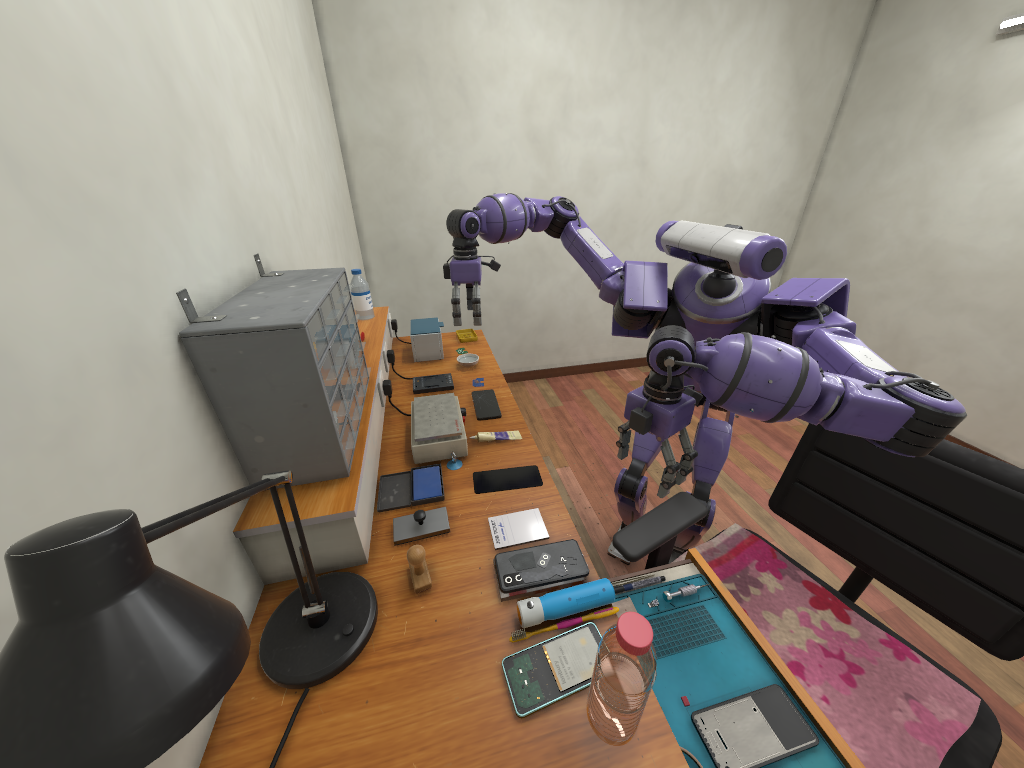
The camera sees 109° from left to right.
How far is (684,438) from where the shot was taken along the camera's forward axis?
0.66 metres

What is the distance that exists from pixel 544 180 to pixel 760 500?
83.60 inches

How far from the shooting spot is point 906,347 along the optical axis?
2.27 m

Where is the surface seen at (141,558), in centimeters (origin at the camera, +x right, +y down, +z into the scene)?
(-23.6, 11.1, 23.5)

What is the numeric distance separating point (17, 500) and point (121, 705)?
22.3 cm

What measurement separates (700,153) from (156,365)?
2.94 metres

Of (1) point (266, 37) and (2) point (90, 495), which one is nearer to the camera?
(2) point (90, 495)

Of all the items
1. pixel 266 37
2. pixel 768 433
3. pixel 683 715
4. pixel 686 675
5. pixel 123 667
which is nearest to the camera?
pixel 123 667

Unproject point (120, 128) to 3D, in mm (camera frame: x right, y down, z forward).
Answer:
(-479, -313, 451)

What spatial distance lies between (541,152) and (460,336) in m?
1.32

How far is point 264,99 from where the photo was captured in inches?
37.08

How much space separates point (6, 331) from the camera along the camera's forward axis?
0.994ft

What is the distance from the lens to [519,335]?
2.70 m

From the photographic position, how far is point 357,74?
1.82m

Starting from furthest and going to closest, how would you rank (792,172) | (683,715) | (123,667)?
(792,172) > (683,715) > (123,667)

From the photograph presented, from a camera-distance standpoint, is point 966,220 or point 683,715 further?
point 966,220

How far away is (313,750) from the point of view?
46.3cm

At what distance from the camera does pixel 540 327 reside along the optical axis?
271.0 cm

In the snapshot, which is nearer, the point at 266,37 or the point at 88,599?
the point at 88,599

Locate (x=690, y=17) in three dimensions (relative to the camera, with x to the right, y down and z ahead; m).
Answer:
(0.984, -2.021, 2.033)

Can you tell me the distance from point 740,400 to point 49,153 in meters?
0.84

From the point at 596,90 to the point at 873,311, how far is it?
7.390 ft

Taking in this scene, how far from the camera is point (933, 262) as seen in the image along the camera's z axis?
6.896ft
